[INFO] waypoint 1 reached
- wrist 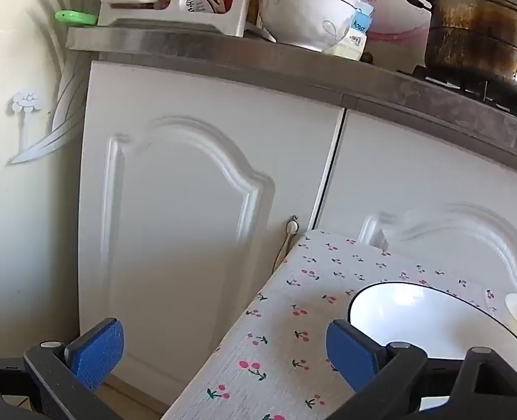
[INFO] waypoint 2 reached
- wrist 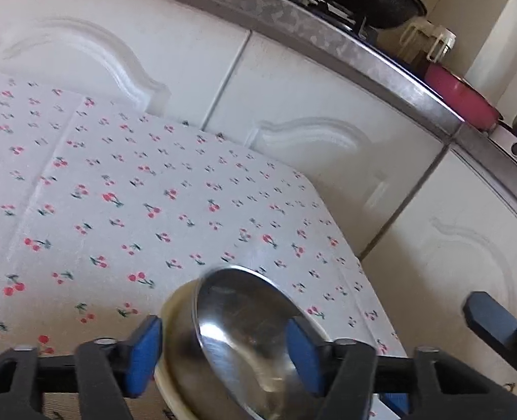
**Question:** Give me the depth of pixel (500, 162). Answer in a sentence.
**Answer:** The camera's distance to pixel (500, 162) comes out to 46.5 cm.

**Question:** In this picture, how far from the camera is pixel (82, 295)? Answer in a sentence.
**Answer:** The camera sees pixel (82, 295) at a depth of 20.6 cm.

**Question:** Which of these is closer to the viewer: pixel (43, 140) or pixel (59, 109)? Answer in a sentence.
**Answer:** Between pixel (43, 140) and pixel (59, 109), the lens is nearest to pixel (43, 140).

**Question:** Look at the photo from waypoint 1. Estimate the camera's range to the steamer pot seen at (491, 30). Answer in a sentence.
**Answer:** The steamer pot seen at (491, 30) sits 42.1 cm from the camera.

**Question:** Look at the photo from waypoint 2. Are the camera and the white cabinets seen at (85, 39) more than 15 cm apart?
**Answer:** Yes

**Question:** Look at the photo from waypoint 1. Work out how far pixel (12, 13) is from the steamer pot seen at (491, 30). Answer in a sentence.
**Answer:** The distance of pixel (12, 13) from the steamer pot seen at (491, 30) is about 67.3 cm.

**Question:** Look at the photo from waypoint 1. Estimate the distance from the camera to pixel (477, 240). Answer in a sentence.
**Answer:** Pixel (477, 240) sits 35.2 cm from the camera.

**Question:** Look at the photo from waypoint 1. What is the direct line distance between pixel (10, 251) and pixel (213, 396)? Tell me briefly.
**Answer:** Straight-line distance, pixel (10, 251) to pixel (213, 396): 52.8 cm.

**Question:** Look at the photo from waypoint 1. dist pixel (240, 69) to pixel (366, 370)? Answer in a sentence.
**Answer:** The distance separating pixel (240, 69) and pixel (366, 370) is roughly 36.2 cm.

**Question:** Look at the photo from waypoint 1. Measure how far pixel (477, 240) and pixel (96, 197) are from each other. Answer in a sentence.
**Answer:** Measured in 3D, the distance from pixel (477, 240) to pixel (96, 197) is 50.7 cm.

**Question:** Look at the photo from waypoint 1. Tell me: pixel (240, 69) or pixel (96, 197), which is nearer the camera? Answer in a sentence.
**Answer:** Comparing pixel (240, 69) and pixel (96, 197), the smaller distance from the camera belongs to pixel (240, 69).

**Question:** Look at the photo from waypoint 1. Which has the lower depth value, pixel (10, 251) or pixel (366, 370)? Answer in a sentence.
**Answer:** When pixel (10, 251) and pixel (366, 370) are compared by distance to the camera, the closer is pixel (366, 370).

